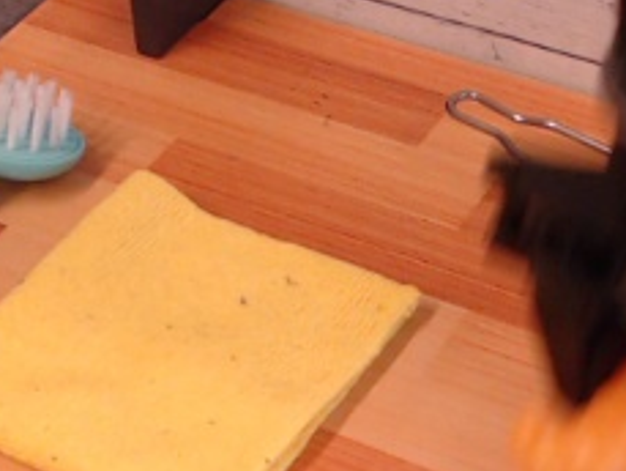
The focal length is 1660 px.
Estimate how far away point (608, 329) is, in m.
0.402
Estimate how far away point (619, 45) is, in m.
0.336
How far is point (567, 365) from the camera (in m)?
0.399
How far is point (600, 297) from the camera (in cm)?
38.8
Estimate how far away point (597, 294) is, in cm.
38.6
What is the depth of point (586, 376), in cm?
40.3
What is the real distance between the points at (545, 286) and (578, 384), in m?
0.032
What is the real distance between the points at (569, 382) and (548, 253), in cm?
3.8
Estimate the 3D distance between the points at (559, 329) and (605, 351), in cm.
2.1
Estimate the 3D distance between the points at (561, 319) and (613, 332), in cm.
2.3
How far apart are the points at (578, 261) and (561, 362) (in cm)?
3.1
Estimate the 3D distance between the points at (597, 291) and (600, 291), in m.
0.002
